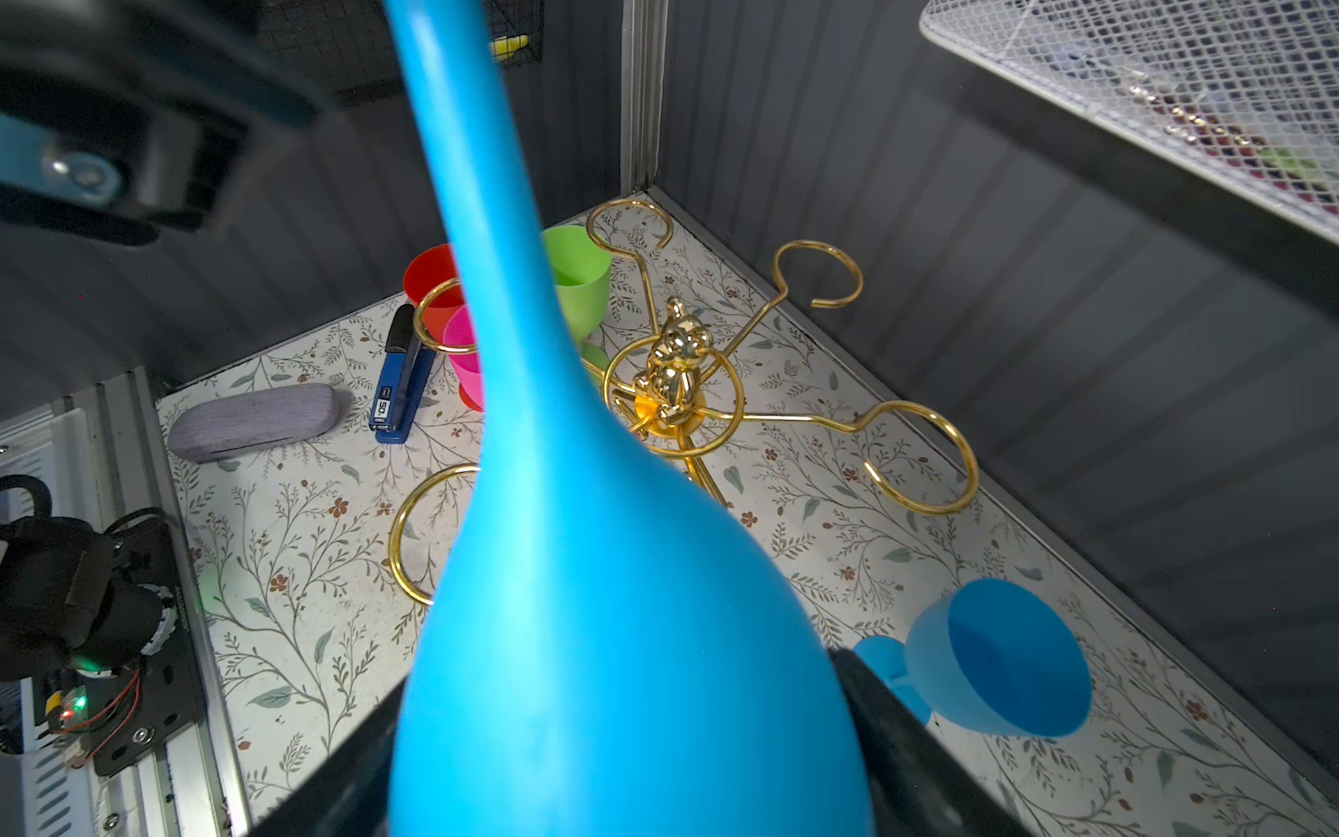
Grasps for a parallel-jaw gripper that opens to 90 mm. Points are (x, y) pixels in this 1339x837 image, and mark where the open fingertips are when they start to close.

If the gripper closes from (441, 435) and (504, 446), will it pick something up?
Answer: No

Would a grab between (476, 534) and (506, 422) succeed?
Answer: No

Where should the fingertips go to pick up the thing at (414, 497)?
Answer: [[417, 584], [450, 455]]

